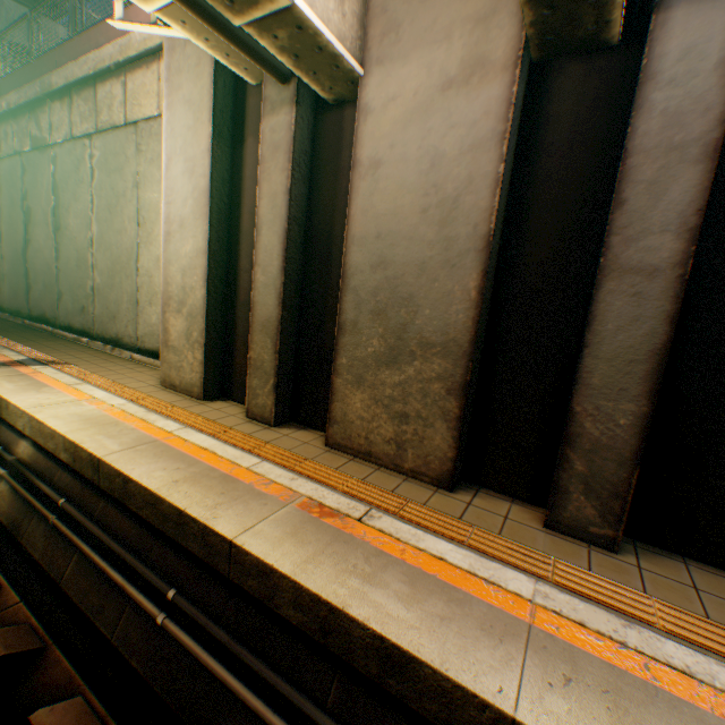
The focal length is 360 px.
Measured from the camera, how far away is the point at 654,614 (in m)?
2.42

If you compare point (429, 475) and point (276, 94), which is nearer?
point (429, 475)

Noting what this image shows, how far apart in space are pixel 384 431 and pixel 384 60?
3869 mm

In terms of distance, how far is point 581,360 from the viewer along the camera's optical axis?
303cm

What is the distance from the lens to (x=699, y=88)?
252 centimetres

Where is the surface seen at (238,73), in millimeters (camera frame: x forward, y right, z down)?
(4801, -1643, -3833)

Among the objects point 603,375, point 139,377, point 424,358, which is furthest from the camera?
point 139,377

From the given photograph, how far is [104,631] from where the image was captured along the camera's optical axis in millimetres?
3184

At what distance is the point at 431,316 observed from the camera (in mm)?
3689

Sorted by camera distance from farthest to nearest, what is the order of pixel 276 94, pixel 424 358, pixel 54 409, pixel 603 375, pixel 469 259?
pixel 54 409
pixel 276 94
pixel 424 358
pixel 469 259
pixel 603 375

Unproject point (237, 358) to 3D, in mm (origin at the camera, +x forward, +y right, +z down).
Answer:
(5773, -1994, -63)

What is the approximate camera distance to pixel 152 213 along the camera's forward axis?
739cm

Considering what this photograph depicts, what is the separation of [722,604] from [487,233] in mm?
3321

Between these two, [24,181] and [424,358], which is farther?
[24,181]

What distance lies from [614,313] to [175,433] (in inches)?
187

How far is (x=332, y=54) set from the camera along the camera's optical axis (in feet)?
11.5

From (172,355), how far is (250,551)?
4.42 meters

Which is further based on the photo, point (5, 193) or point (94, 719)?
point (5, 193)

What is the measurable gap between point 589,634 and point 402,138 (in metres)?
4.31

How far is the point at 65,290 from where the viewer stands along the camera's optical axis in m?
9.73

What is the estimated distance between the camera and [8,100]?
9984mm

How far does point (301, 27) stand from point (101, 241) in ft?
25.3

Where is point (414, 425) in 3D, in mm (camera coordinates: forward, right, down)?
(3900, 555, 676)
